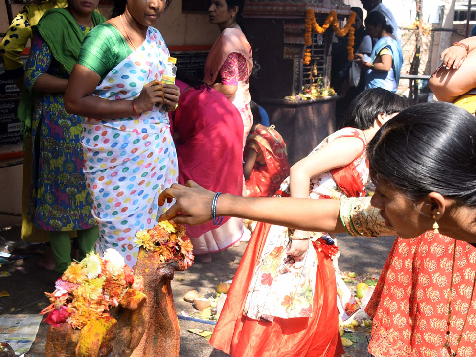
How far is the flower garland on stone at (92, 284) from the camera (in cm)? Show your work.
Edges: (41, 313), (142, 276)
Actual size ≈ 31.7 cm
Size in the image = √((142 - 41)² + (313 - 276)²) = 108 px
Focal length ≈ 550 px
Depth = focal length · actual size / size in the image = 550 · 31.7 / 108 = 161.4 cm
